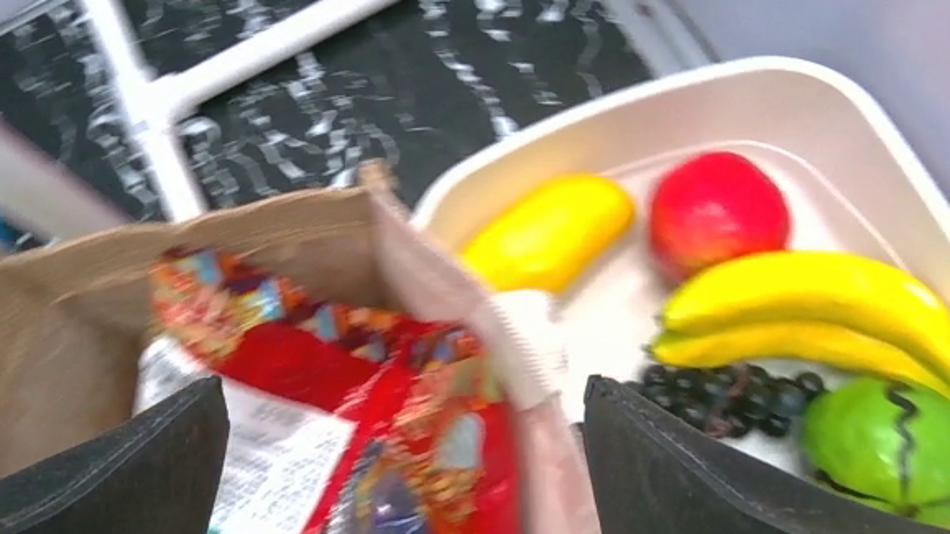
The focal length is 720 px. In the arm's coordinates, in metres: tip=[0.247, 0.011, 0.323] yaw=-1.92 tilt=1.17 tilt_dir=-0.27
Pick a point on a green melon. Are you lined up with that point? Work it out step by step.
Green melon: pixel (891, 442)
Going straight down, the gripper lands at: (456, 438)
Error right in the image ~ 0.192 m
Error up in the image ~ 0.006 m
Image right, in the arm's axes = (cos(yaw), sin(yaw)) = (cos(-1.92), sin(-1.92)) = (-0.342, -0.940)
Image up, in the arm's axes = (-sin(yaw), cos(yaw)) = (0.940, -0.342)
Move = error right * image right + error up * image up = 0.192 * (-0.342, -0.940) + 0.006 * (0.940, -0.342) = (-0.060, -0.183) m
Target = tip + move = (0.247, 0.011) + (-0.060, -0.183) = (0.187, -0.172) m
Distance to move = sqrt((-0.060)**2 + (-0.183)**2) = 0.193 m
Lined up (within 0.02 m)? 0.193 >= 0.02, so no
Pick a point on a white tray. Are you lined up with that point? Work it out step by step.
White tray: pixel (771, 107)
Going straight down, the gripper lands at: (456, 438)
Error right in the image ~ 0.175 m
Error up in the image ~ 0.207 m
Image right, in the arm's axes = (cos(yaw), sin(yaw)) = (cos(-1.92), sin(-1.92)) = (-0.342, -0.940)
Image up, in the arm's axes = (-sin(yaw), cos(yaw)) = (0.940, -0.342)
Move = error right * image right + error up * image up = 0.175 * (-0.342, -0.940) + 0.207 * (0.940, -0.342) = (0.135, -0.235) m
Target = tip + move = (0.247, 0.011) + (0.135, -0.235) = (0.382, -0.224) m
Distance to move = sqrt(0.135**2 + (-0.235)**2) = 0.271 m
Lined up (within 0.02 m)? 0.271 >= 0.02, so no
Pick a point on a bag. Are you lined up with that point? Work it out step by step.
Bag: pixel (35, 378)
Going straight down, the gripper lands at: (456, 438)
Error right in the image ~ -0.160 m
Error up in the image ~ 0.027 m
Image right, in the arm's axes = (cos(yaw), sin(yaw)) = (cos(-1.92), sin(-1.92)) = (-0.342, -0.940)
Image up, in the arm's axes = (-sin(yaw), cos(yaw)) = (0.940, -0.342)
Move = error right * image right + error up * image up = -0.160 * (-0.342, -0.940) + 0.027 * (0.940, -0.342) = (0.080, 0.141) m
Target = tip + move = (0.247, 0.011) + (0.080, 0.141) = (0.327, 0.152) m
Distance to move = sqrt(0.080**2 + 0.141**2) = 0.162 m
Lined up (within 0.02 m)? 0.162 >= 0.02, so no
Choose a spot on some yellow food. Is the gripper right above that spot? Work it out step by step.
Yellow food: pixel (539, 245)
Going straight down, the gripper lands at: (456, 438)
Error right in the image ~ 0.032 m
Error up in the image ~ 0.130 m
Image right, in the arm's axes = (cos(yaw), sin(yaw)) = (cos(-1.92), sin(-1.92)) = (-0.342, -0.940)
Image up, in the arm's axes = (-sin(yaw), cos(yaw)) = (0.940, -0.342)
Move = error right * image right + error up * image up = 0.032 * (-0.342, -0.940) + 0.130 * (0.940, -0.342) = (0.111, -0.075) m
Target = tip + move = (0.247, 0.011) + (0.111, -0.075) = (0.358, -0.064) m
Distance to move = sqrt(0.111**2 + (-0.075)**2) = 0.134 m
Lined up (within 0.02 m)? 0.134 >= 0.02, so no
